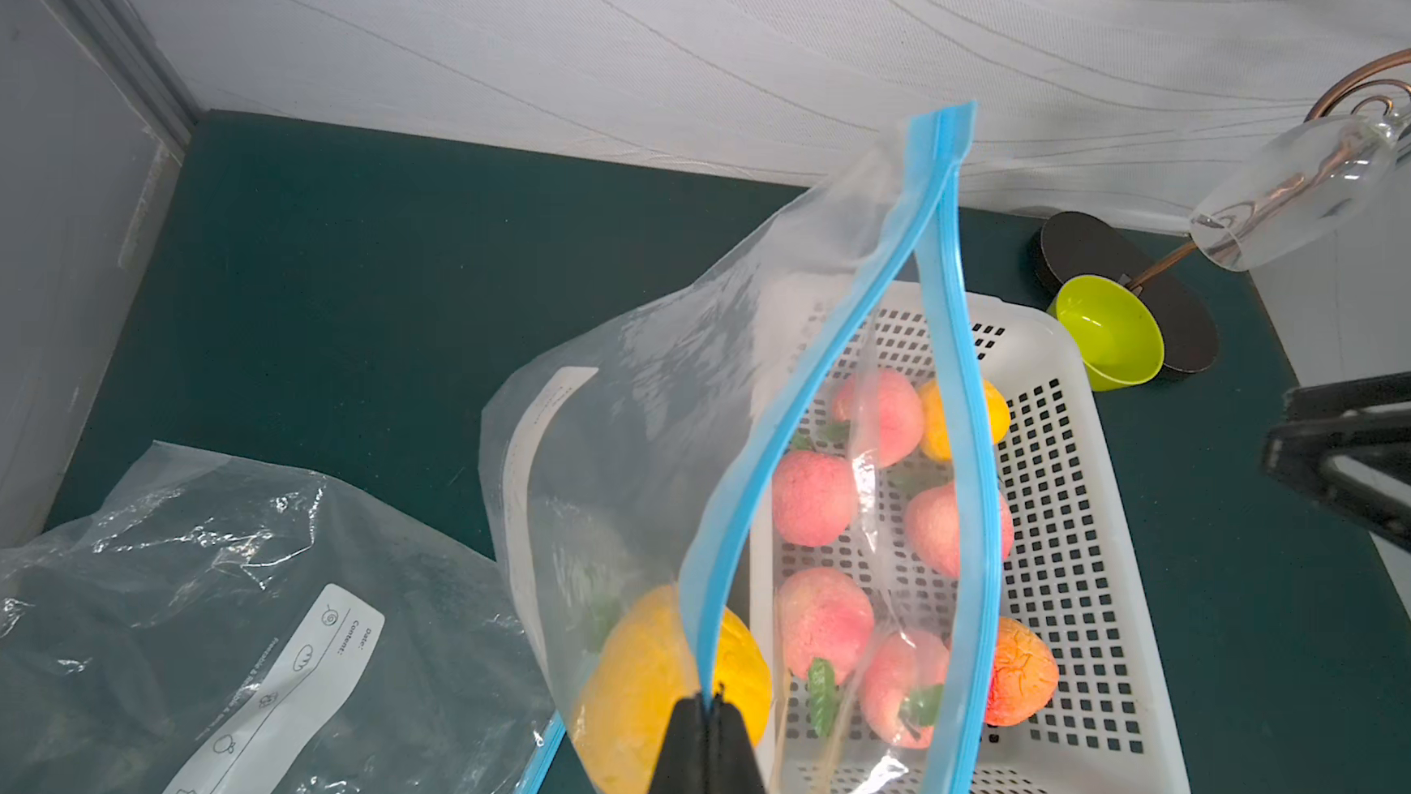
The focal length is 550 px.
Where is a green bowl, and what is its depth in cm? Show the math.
Position in the image: (1112, 333)
Opposite edges: (1080, 276), (1140, 383)
Size in the image = sqrt((1140 - 1080)^2 + (383 - 276)^2) = 123 px
Physical size ≈ 11.3 cm
Distance = focal length * physical size / size in the image = 550 * 11.3 / 123 = 50.5 cm
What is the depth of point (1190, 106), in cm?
54.4
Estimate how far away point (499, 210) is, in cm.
50.5
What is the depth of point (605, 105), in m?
0.509
